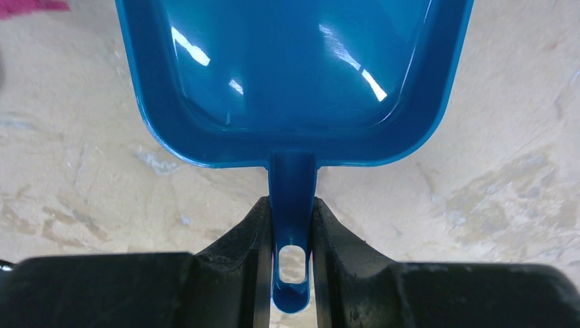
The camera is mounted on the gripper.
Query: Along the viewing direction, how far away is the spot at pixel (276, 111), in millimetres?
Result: 135 millimetres
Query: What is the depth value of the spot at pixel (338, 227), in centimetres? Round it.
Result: 11 centimetres
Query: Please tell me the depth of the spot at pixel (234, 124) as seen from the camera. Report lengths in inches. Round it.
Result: 5 inches
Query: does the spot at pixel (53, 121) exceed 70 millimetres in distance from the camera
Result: Yes
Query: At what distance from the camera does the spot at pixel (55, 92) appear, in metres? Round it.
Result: 0.13 metres
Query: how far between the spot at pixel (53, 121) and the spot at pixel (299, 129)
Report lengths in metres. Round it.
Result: 0.12 metres
